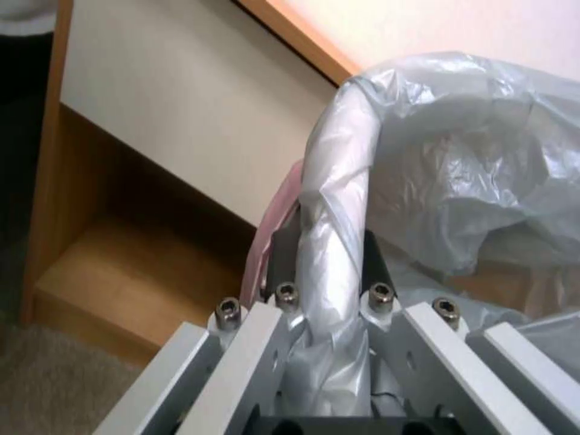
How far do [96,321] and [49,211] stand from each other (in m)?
0.127

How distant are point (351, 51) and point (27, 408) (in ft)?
2.116

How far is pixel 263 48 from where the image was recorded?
263 millimetres

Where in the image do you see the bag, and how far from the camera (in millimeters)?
(460, 151), 157 millimeters

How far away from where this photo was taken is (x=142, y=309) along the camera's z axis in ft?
1.438

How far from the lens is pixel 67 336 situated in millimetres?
417

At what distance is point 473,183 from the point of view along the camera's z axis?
0.162 metres

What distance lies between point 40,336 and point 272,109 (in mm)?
402

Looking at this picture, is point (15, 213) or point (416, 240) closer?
point (416, 240)

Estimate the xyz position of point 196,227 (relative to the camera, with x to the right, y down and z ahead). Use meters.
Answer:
(-0.196, 0.017, 0.608)

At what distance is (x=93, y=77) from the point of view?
10.87 inches

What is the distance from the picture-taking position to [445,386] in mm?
71

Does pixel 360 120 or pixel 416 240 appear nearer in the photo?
pixel 360 120

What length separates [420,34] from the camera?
567 mm

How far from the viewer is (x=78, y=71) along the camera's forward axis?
0.275 meters

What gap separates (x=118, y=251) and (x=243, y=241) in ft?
0.841

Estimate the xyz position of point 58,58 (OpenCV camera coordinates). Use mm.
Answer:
(-218, -111, 273)
